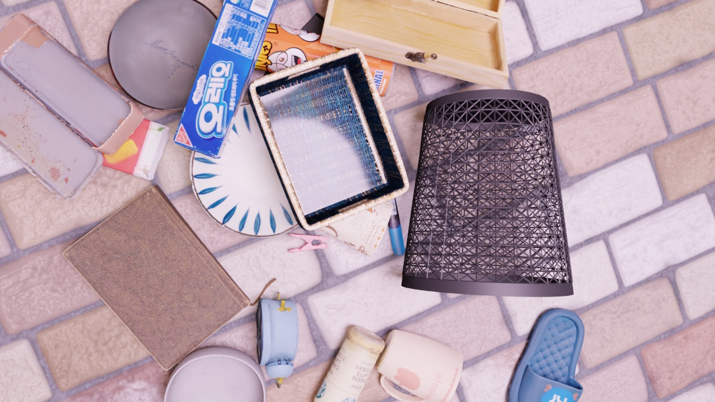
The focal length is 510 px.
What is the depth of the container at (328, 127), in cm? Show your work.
Edges: (302, 62), (357, 213)
True span parallel to the image plane ≈ 19.8 cm
Span in the image = √((357 - 302)² + (213 - 62)²) = 161 px
Distance from the camera = focal length × true span / span in the image = 510 × 19.8 / 161 = 62.7 cm
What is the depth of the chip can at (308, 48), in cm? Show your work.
Edges: (261, 45), (392, 76)
True span parallel to the image plane ≈ 18.0 cm
Span in the image = √((392 - 261)² + (76 - 45)²) = 135 px
Distance from the camera = focal length × true span / span in the image = 510 × 18.0 / 135 = 68.0 cm
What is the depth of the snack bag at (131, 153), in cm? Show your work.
Edges: (146, 119), (128, 173)
True span parallel to the image plane ≈ 7.6 cm
Span in the image = √((146 - 128)² + (173 - 119)²) = 57 px
Distance from the camera = focal length × true span / span in the image = 510 × 7.6 / 57 = 68.0 cm
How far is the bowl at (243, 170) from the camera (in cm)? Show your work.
Edges: (240, 106), (289, 230)
True span parallel to the image plane ≈ 18.1 cm
Span in the image = √((289 - 240)² + (230 - 106)²) = 133 px
Distance from the camera = focal length × true span / span in the image = 510 × 18.1 / 133 = 69.4 cm
